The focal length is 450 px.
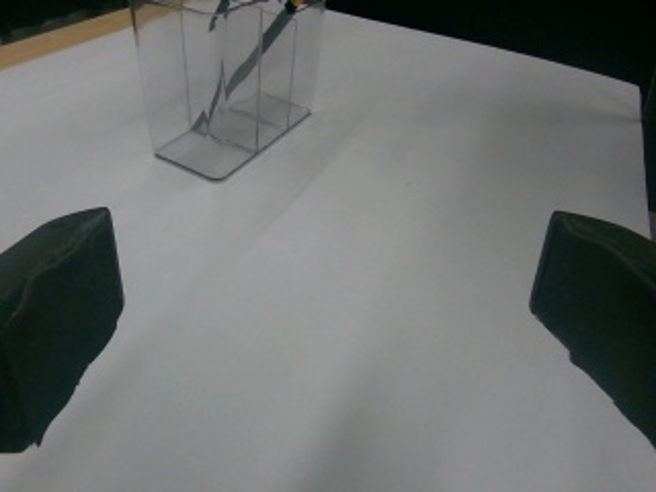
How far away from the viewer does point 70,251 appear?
6.9 cm

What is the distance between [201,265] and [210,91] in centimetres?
9.8

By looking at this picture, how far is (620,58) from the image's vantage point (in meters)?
0.563

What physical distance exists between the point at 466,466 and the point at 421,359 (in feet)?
0.155

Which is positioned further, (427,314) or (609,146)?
(609,146)

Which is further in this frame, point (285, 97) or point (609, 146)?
point (609, 146)

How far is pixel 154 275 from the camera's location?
8.71 inches

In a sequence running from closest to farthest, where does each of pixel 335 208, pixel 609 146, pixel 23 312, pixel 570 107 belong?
1. pixel 23 312
2. pixel 335 208
3. pixel 609 146
4. pixel 570 107

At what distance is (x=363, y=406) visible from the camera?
185mm

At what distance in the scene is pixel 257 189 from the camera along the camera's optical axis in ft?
0.929

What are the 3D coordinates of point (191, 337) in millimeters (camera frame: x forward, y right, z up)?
(198, -62, -41)

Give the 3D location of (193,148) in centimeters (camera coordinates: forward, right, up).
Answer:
(27.6, -8.5, 6.2)

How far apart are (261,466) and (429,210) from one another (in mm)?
187

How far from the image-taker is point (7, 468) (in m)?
0.149

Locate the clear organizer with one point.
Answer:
(224, 83)

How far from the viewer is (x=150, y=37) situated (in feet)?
0.777

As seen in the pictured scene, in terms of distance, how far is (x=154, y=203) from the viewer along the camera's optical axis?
26.1cm
